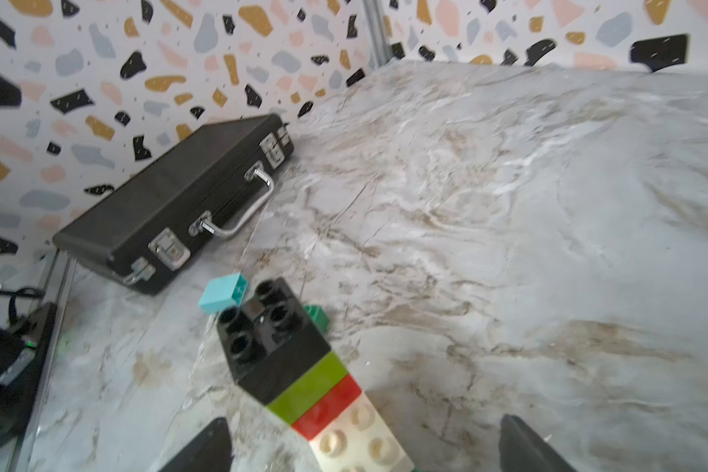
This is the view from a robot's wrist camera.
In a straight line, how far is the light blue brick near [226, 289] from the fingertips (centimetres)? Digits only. 25.1
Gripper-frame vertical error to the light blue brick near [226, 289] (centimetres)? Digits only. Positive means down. 7.3
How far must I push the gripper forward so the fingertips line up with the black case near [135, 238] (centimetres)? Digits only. 24.1
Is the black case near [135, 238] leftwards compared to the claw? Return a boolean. true
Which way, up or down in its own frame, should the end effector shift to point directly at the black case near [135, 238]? down
